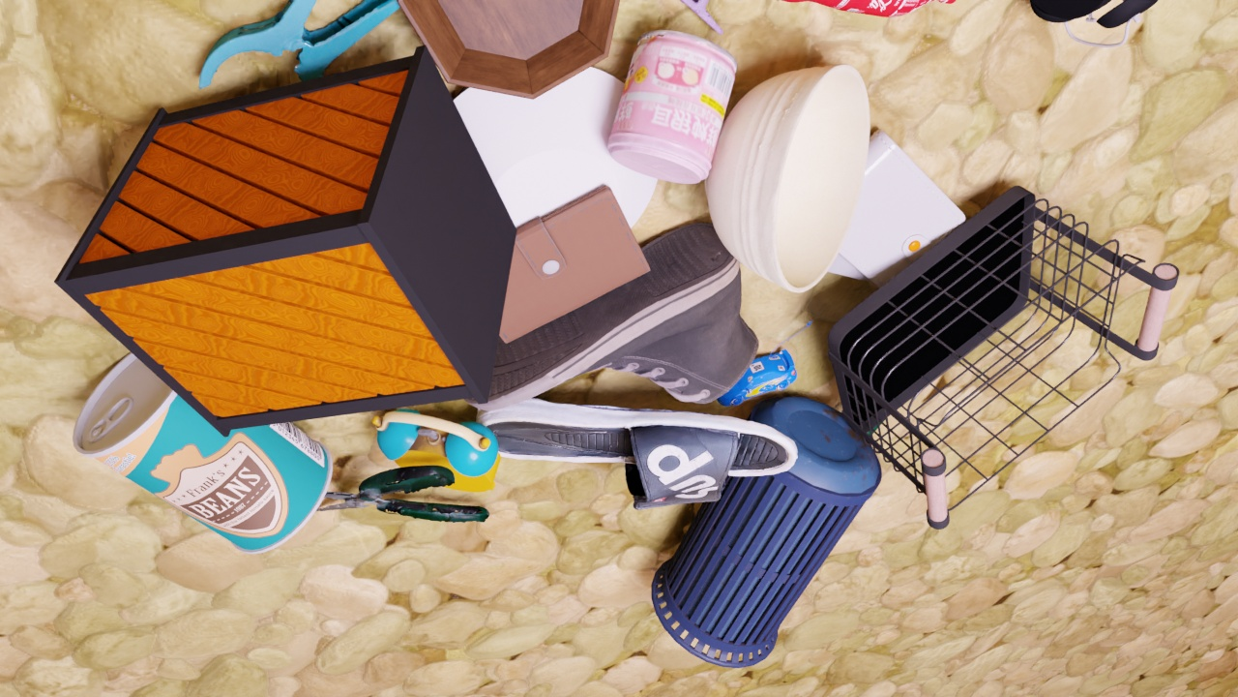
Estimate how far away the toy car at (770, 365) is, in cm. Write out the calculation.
Edges: (717, 401), (811, 322)
Real size across the view ≈ 10.6 cm
Apparent size = √((811 - 717)² + (401 - 322)²) = 123 px
Focal length ≈ 890 px
Depth = focal length × real size / apparent size = 890 × 10.6 / 123 = 76.7 cm
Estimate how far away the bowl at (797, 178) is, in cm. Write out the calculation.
Edges: (848, 65), (778, 286)
Real size across the view ≈ 15.8 cm
Apparent size = √((848 - 778)² + (286 - 65)²) = 232 px
Depth = focal length × real size / apparent size = 890 × 15.8 / 232 = 60.6 cm
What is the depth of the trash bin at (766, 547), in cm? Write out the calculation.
Edges: (842, 414), (688, 652)
Real size across the view ≈ 27.1 cm
Apparent size = √((842 - 688)² + (652 - 414)²) = 283 px
Depth = focal length × real size / apparent size = 890 × 27.1 / 283 = 85.2 cm
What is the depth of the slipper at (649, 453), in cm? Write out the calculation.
Edges: (481, 423), (798, 449)
Real size across the view ≈ 26.0 cm
Apparent size = √((798 - 481)² + (449 - 423)²) = 318 px
Depth = focal length × real size / apparent size = 890 × 26.0 / 318 = 72.8 cm
